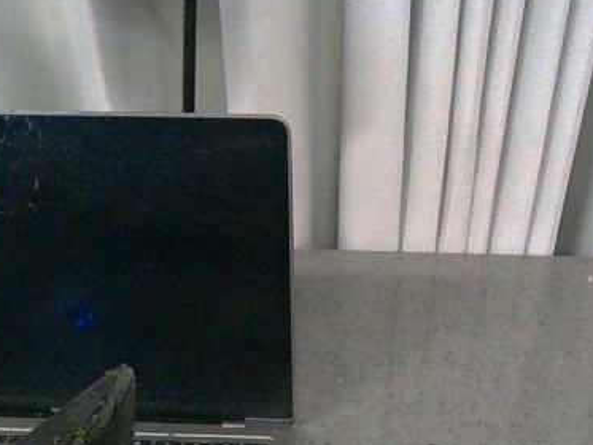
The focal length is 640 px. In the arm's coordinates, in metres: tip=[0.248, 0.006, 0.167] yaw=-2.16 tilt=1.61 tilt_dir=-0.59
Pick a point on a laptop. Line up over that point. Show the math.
Laptop: pixel (13, 256)
Going straight down, the gripper lands: below the image
Gap right in the image ≈ -0.199 m
Gap up in the image ≈ 0.244 m
Image right, in the arm's axes = (cos(yaw), sin(yaw)) = (cos(-2.16), sin(-2.16)) = (-0.556, -0.831)
Image up, in the arm's axes = (-sin(yaw), cos(yaw)) = (0.831, -0.556)
Move = gap right · image right + gap up · image up = -0.199 · (-0.556, -0.831) + 0.244 · (0.831, -0.556) = (0.313, 0.030) m
Target = tip + move = (0.248, 0.006) + (0.313, 0.030) = (0.561, 0.036) m
Distance to move = √(0.313² + 0.030²) = 0.314 m
Lined up to begin with (within 0.02 m)? 0.314 ≥ 0.02, so no
